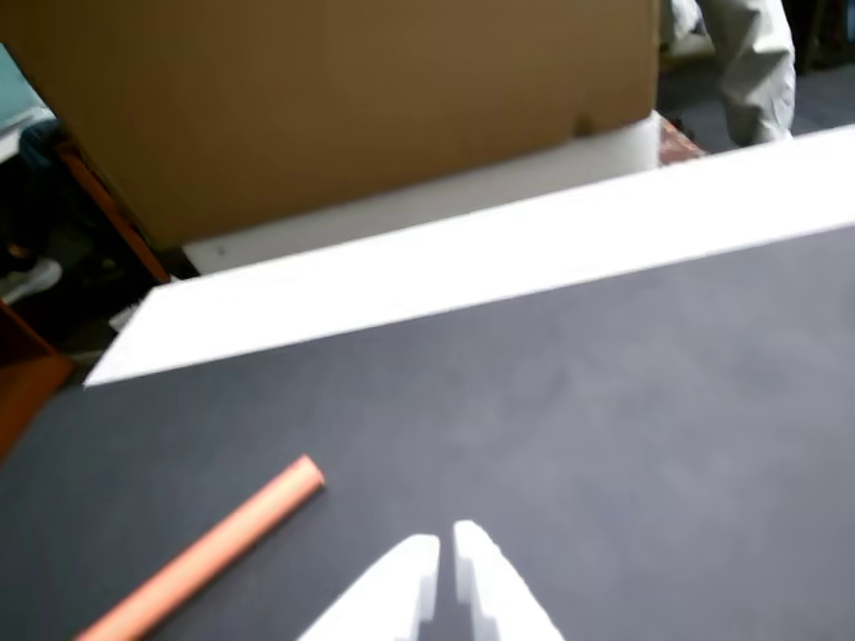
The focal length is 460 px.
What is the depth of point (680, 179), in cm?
22.4
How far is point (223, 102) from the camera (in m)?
0.32
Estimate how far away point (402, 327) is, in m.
0.20
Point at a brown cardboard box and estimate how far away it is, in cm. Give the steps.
Location: (223, 114)
Opposite edges: (66, 122), (625, 122)
Apparent size = 625 - 66 = 559 px
Actual size ≈ 39.5 cm
Depth = focal length × actual size / apparent size = 460 × 39.5 / 559 = 32.5 cm
